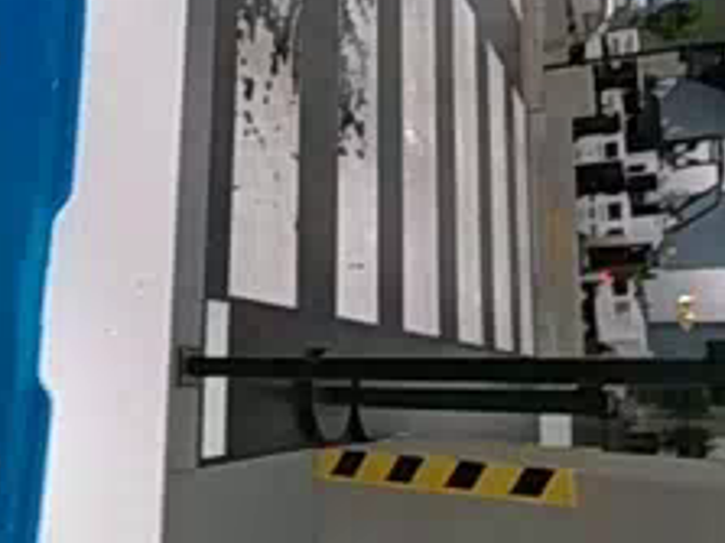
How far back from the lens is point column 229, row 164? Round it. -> Roughly 1.9 m
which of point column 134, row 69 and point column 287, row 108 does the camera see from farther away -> Point column 287, row 108
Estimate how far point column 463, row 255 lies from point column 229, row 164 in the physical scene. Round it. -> Roughly 2.4 m
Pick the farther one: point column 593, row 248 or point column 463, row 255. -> Point column 593, row 248
